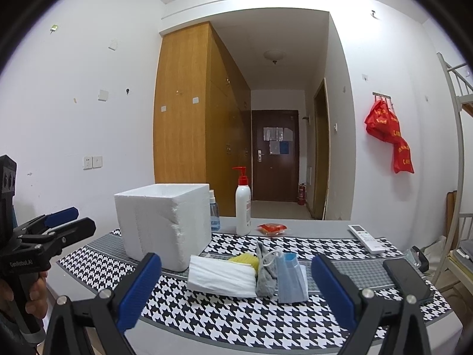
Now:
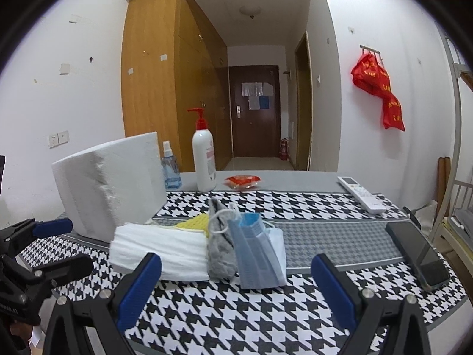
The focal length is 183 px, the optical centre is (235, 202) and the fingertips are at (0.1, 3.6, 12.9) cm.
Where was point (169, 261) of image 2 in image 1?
[232, 283]
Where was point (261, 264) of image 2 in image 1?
[295, 284]
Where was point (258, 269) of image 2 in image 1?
[292, 289]
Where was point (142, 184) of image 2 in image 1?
[198, 226]
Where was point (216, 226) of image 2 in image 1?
[264, 261]
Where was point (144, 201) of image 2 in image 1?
[197, 239]
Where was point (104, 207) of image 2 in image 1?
[173, 241]
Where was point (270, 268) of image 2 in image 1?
[300, 288]
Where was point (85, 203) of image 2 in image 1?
[152, 235]
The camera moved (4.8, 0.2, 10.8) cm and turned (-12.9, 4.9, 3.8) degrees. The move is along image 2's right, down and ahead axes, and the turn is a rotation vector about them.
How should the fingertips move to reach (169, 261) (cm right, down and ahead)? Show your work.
Same point in image 1: (232, 283)
Lens distortion: too large to triangulate
Depth ≈ 18.4 cm
Right of the camera ≈ -7.3 cm
Down from the camera ≈ 6.5 cm
Offset = (right, down, depth) - fingertips = (-7.3, 6.5, 18.4) - (0.1, 3.6, 12.9) = (-7.4, 2.9, 5.5) cm
Between the fingers? no
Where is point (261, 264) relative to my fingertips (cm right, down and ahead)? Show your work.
Same point in image 1: (295, 284)
Lens distortion: too large to triangulate
Depth ≈ 16.3 cm
Right of the camera ≈ 2.5 cm
Down from the camera ≈ 5.8 cm
Offset = (right, down, depth) - fingertips = (2.5, 5.8, 16.3) - (0.1, 3.6, 12.9) = (2.4, 2.2, 3.4) cm
Between the fingers? no
